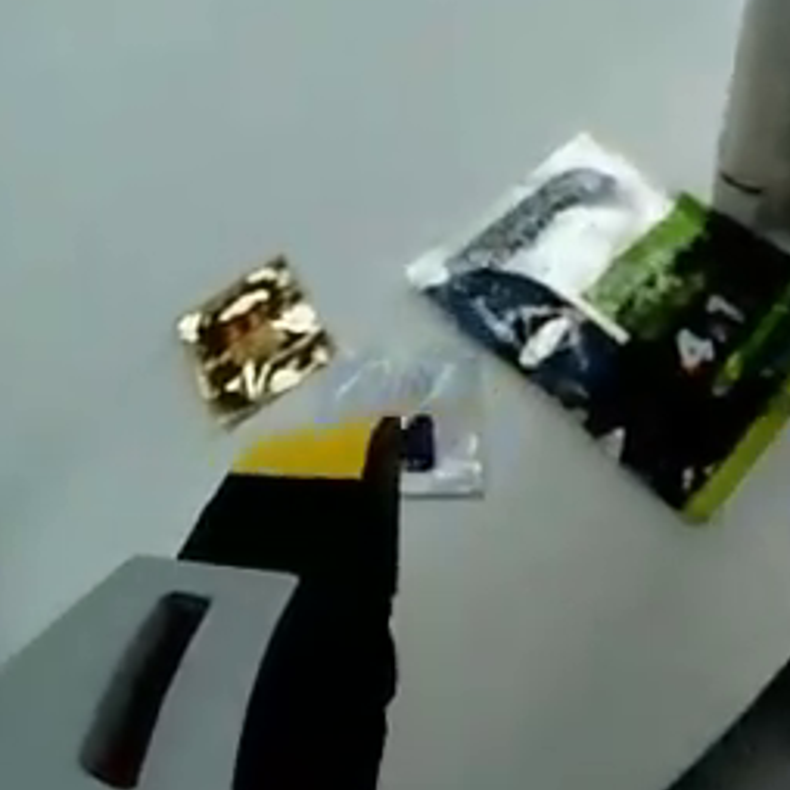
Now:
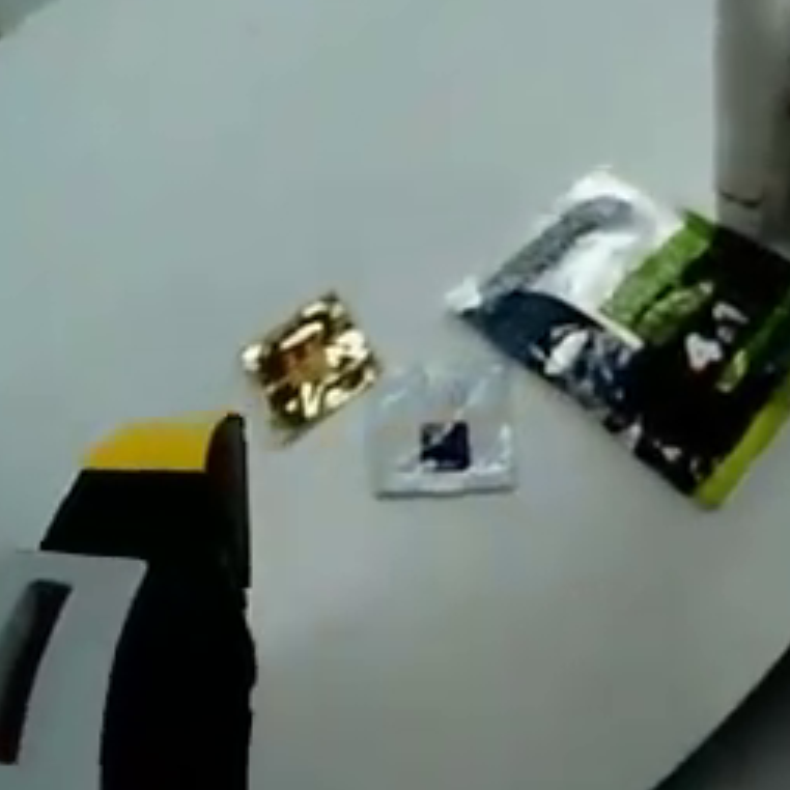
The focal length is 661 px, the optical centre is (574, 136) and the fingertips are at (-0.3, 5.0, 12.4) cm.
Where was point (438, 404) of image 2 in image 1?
[398, 393]
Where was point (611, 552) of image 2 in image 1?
[590, 567]
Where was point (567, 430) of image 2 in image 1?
[543, 430]
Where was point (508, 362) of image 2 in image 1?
[477, 349]
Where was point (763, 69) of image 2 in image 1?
out of view
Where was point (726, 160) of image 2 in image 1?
[733, 142]
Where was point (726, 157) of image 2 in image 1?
[734, 139]
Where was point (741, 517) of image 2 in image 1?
[731, 535]
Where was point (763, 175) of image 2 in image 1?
[772, 162]
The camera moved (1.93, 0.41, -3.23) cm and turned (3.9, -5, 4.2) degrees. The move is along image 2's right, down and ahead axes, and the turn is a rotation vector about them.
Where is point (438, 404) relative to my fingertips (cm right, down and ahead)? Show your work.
In image 1: (398, 393)
Lens distortion: large, but it has little effect on this depth
With the camera's turn undone = (398, 393) rotated by (-3.9, 5, -4.2) degrees = (475, 451)
Shift in y = 451 - 404 = 47 px
Pixels from centre = 451 - 136 = 315 px
Depth = (focal length · move down - pixels from centre · move ahead) / shift = (661 · 0.41 - 315 · (-3.23)) / 47 = (271.01 - (-1017.45)) / 47 = 1288.46 / 47 = 27.4 cm
Right of the camera ≈ -6.1 cm
Down from the camera ≈ 12.0 cm
Offset = (right, down, depth) - fingertips = (-6.1, 12.0, 27.4) - (-0.3, 5.0, 12.4) = (-5.8, 7.0, 15.0) cm
Would closing now pinch that exact spot? no
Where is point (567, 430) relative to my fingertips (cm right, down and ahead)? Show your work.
In image 1: (543, 430)
Lens distortion: large, but it has little effect on this depth
With the camera's turn undone = (543, 430) rotated by (-3.9, 5, -4.2) degrees = (625, 485)
Shift in x = 625 - 567 = 58 px
Pixels from centre = 625 - 574 = 51 px
Depth = (focal length · move right - pixels from centre · move ahead) / shift = (661 · 1.93 - 51 · (-3.23)) / 58 = (1275.73 - (-164.73)) / 58 = 1440.46 / 58 = 24.8 cm
Right of the camera ≈ -0.3 cm
Down from the camera ≈ 11.9 cm
Offset = (right, down, depth) - fingertips = (-0.3, 11.9, 24.8) - (-0.3, 5.0, 12.4) = (0.0, 6.9, 12.4) cm
Would closing now pinch that exact spot? no
